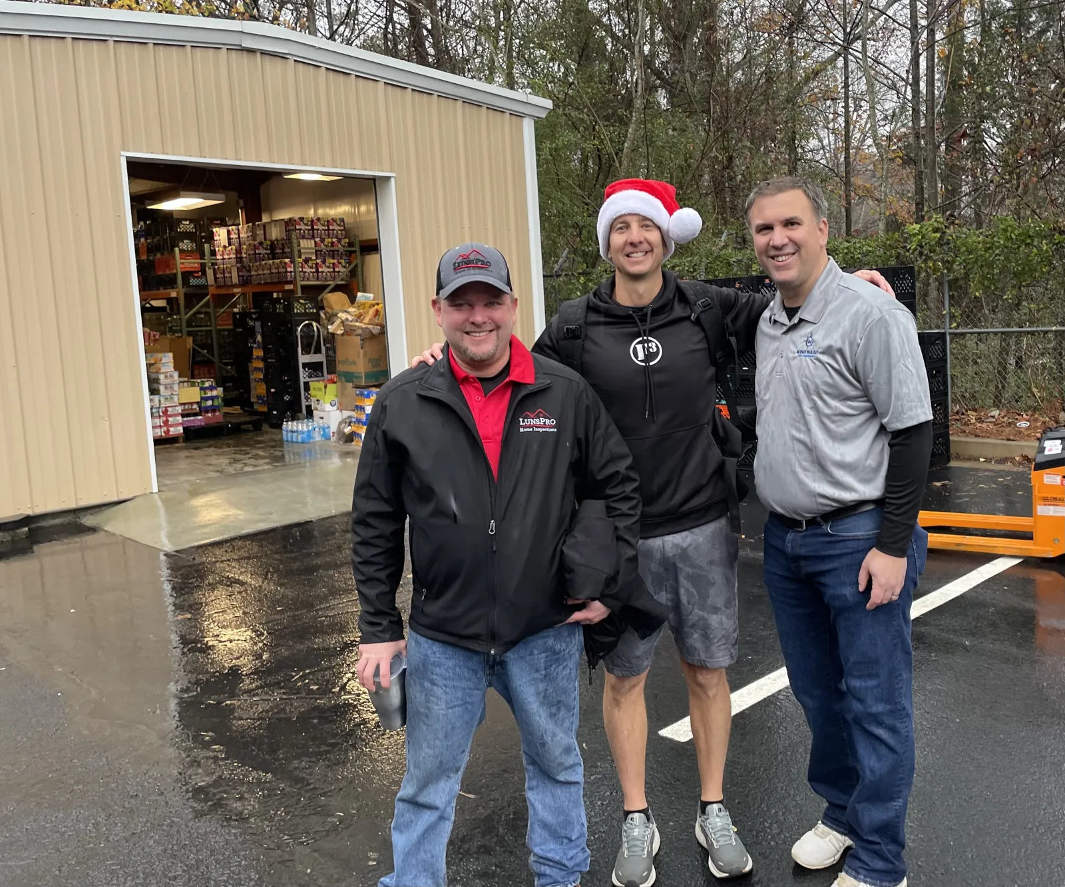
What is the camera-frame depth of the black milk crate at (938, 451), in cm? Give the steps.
Opposite edges: (942, 430), (939, 467)
Real size across the line of sight: about 36.8 cm
Size in the image = sqrt((942 - 939)^2 + (467 - 430)^2) = 37 px
Focal length: about 1000 px
Distance from the camera = focal length * real size / size in the image = 1000 * 36.8 / 37 = 994.6 cm
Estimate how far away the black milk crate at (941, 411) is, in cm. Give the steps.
Opposite edges: (938, 395), (941, 428)
Real size across the line of sight: about 33.4 cm
Size in the image = sqrt((941 - 938)^2 + (428 - 395)^2) = 33 px
Distance from the camera = focal length * real size / size in the image = 1000 * 33.4 / 33 = 1012.1 cm
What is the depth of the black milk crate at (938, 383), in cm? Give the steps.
Opposite edges: (929, 364), (934, 398)
Real size across the line of sight: about 34.8 cm
Size in the image = sqrt((934 - 929)^2 + (398 - 364)^2) = 34 px
Distance from the camera = focal length * real size / size in the image = 1000 * 34.8 / 34 = 1023.5 cm
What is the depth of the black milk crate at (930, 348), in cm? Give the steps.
Opposite edges: (929, 331), (929, 364)
Real size across the line of sight: about 33.7 cm
Size in the image = 364 - 331 = 33 px
Distance from the camera = focal length * real size / size in the image = 1000 * 33.7 / 33 = 1021.2 cm
